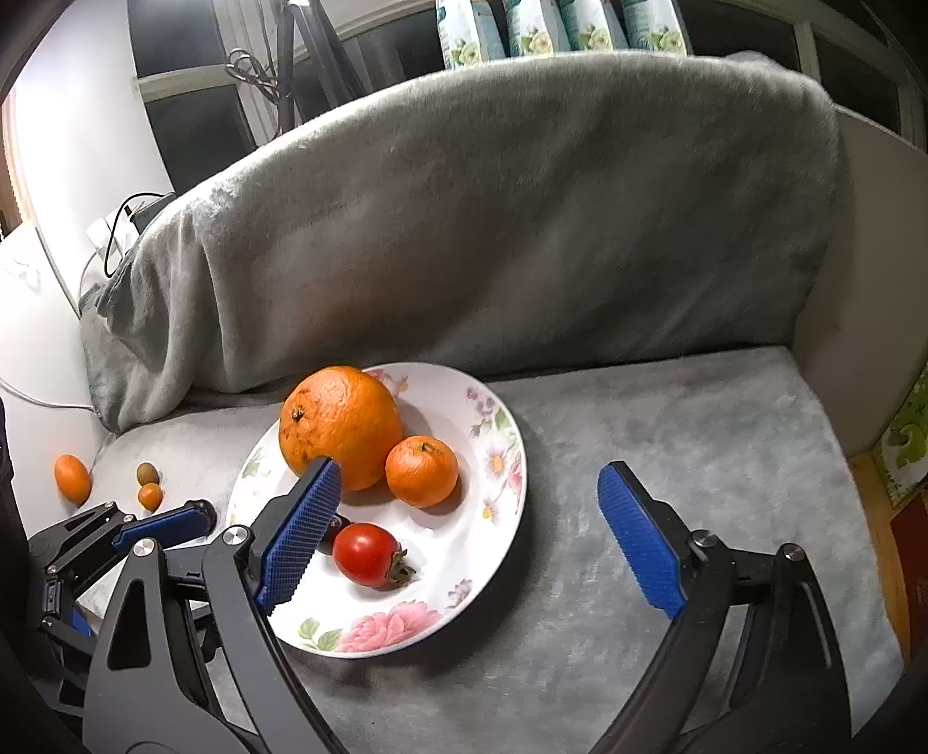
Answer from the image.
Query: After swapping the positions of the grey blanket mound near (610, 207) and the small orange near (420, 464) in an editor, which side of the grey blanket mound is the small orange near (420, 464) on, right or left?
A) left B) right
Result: B
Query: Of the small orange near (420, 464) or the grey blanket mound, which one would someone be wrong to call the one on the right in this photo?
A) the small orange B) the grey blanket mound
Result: A
